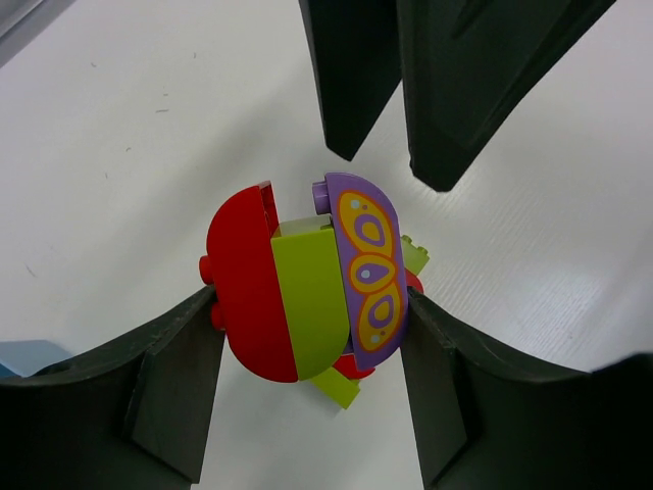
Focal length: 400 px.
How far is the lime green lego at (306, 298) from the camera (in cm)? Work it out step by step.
Real size ~ 1.8 cm
Edge pixels: (284, 303), (343, 291)
Size in the image = sqrt((343 - 284)**2 + (303 - 291)**2) = 60 px
Distance = focal length * real size / size in the image = 400 * 1.8 / 60 = 12.0 cm
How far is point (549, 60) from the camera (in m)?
0.09
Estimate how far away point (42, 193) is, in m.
0.36
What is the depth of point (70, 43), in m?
0.39
